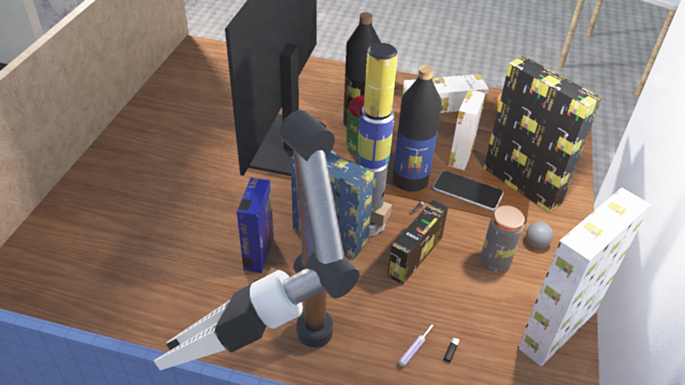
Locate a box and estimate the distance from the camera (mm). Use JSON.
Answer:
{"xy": [466, 129], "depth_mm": 1494}

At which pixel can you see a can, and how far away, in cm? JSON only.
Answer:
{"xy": [380, 79], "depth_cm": 114.3}

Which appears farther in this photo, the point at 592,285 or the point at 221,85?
the point at 221,85

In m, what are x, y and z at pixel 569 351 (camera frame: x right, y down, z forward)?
(0.431, 0.302, 1.212)

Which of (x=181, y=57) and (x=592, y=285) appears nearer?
(x=592, y=285)

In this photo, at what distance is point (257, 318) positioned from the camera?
88.7 cm

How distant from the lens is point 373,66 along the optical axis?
112.9 cm

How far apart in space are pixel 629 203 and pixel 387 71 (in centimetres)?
46.8

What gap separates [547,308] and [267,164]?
75.4 centimetres

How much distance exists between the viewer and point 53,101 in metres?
1.43

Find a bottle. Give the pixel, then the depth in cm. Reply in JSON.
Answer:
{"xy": [417, 133], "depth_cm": 139.3}

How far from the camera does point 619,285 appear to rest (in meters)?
1.58

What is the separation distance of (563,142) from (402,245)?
41.9 centimetres

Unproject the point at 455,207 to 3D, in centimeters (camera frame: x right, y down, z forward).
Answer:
(26.1, 3.5, 148.1)

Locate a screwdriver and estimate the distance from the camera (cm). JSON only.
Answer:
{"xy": [413, 348], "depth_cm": 118.9}

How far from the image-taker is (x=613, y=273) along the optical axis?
1178mm

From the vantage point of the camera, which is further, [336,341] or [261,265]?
[261,265]

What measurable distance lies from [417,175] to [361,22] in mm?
381

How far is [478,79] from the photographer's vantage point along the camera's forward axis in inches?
68.80

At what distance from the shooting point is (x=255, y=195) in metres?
1.24

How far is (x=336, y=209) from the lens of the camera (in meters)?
1.29
